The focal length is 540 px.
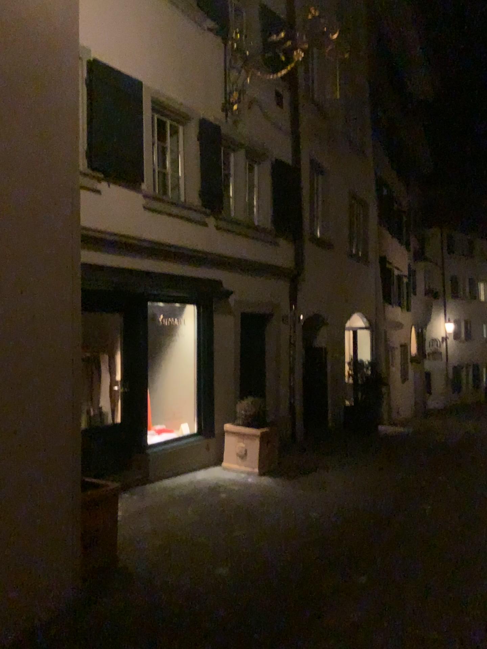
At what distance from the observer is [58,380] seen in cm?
303

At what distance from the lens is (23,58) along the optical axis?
2.84m

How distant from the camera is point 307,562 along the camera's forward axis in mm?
4027

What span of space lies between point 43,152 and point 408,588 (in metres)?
3.53

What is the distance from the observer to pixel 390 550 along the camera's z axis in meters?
4.28

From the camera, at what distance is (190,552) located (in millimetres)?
4121

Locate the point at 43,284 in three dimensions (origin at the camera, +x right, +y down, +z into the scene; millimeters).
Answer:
(-1079, -181, 2943)

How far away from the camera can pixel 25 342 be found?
2.83m

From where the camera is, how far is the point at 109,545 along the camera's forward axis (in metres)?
4.00

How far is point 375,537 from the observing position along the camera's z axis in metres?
4.57

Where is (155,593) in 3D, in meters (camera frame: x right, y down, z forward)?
(-0.55, 1.74, 3.42)

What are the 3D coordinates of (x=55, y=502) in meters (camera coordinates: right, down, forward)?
(-1.04, 1.02, 3.01)

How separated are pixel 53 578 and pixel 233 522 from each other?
2172mm

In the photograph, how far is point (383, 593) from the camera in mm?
3545

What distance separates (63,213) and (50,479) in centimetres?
148
